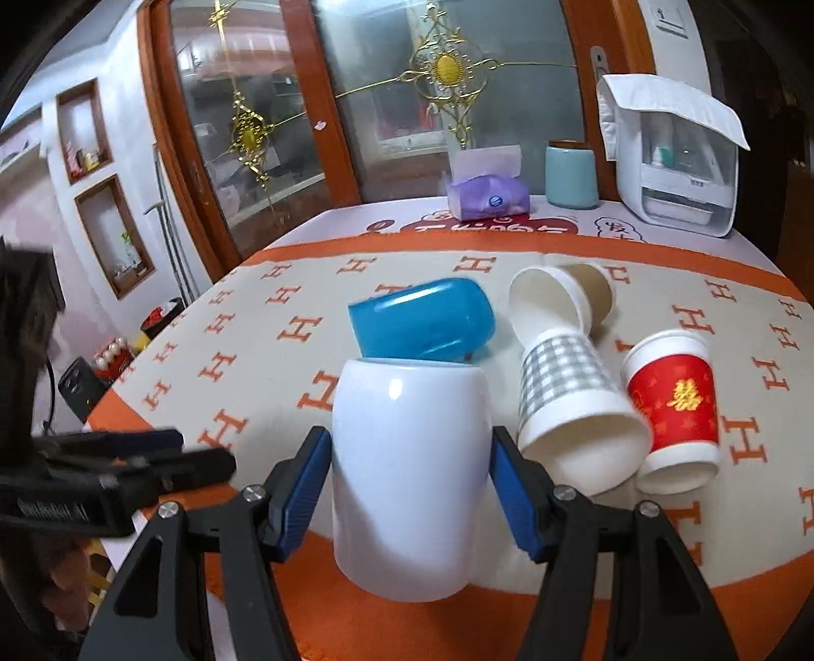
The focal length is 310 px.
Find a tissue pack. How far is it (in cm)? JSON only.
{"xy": [485, 199], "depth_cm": 47.5}
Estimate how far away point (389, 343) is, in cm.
21.5
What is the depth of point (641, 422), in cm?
10.4
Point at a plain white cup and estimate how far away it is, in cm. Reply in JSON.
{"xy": [409, 473], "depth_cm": 9.3}
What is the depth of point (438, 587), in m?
0.093
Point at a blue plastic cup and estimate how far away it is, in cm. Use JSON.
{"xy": [422, 317], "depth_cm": 21.7}
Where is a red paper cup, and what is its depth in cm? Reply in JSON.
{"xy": [671, 407], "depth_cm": 11.3}
